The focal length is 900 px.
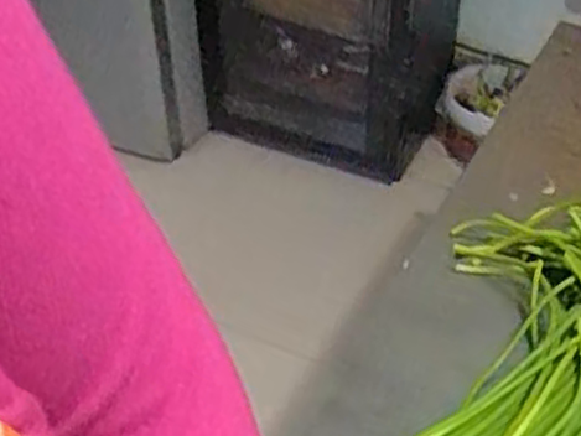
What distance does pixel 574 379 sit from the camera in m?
0.67

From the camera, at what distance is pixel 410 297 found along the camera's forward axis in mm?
1981

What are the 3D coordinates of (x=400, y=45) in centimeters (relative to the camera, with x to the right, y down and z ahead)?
(26.1, -40.2, 210.4)

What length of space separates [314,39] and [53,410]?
6.394ft

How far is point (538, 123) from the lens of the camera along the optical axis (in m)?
1.08

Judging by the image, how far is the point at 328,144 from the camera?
2191mm

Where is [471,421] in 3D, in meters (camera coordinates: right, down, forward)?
(0.137, 0.154, 0.663)

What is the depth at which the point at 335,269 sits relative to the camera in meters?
2.22

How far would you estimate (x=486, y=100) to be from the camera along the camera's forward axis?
2103 mm

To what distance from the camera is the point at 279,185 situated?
2271 mm

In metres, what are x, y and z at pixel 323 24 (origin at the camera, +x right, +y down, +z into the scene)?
(0.083, -0.449, 2.124)

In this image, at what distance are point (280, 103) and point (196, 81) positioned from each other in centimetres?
20.8

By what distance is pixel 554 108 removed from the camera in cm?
103.8

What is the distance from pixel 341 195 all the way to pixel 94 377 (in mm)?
1911

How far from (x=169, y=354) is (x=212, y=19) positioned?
1993 mm

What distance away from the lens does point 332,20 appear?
211.2 cm
